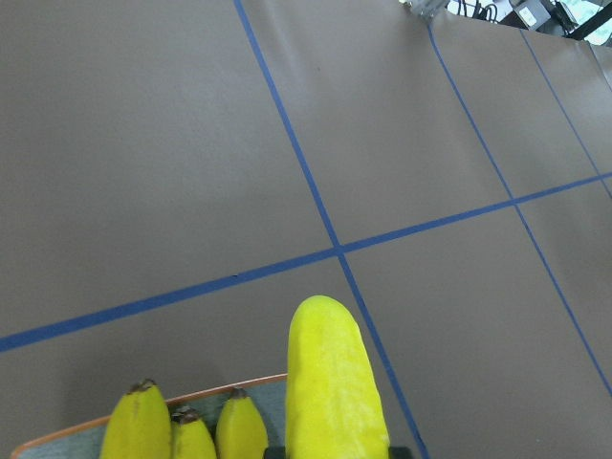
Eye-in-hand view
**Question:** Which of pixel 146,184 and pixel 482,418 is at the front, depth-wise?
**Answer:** pixel 146,184

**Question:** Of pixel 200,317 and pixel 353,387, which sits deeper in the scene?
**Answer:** pixel 200,317

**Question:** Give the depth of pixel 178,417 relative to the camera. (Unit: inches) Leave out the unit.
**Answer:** 11.8

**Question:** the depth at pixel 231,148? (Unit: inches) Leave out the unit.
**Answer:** 19.8

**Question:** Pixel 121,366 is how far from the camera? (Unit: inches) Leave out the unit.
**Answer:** 14.0

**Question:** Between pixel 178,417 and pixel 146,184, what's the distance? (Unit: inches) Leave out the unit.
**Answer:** 9.1

